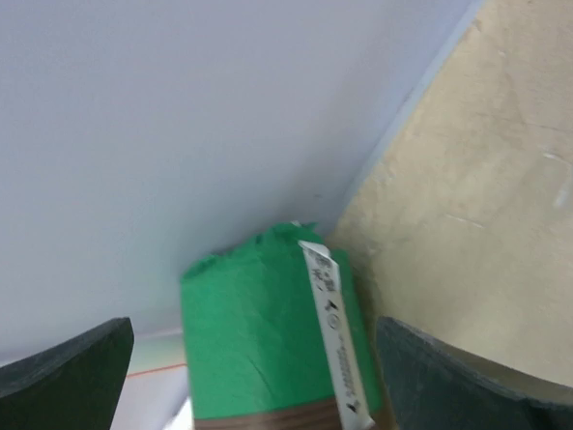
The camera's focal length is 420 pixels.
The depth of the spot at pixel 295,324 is 8.6 in.
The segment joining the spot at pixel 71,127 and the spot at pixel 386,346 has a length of 5.8 in.
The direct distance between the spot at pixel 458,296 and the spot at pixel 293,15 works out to 6.6 in.
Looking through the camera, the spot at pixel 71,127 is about 6.5 in away.
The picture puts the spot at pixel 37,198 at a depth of 7.1 in.
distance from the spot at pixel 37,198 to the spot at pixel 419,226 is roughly 8.1 in
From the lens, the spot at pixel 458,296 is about 9.3 in away.
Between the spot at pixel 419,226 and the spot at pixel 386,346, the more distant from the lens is the spot at pixel 419,226.
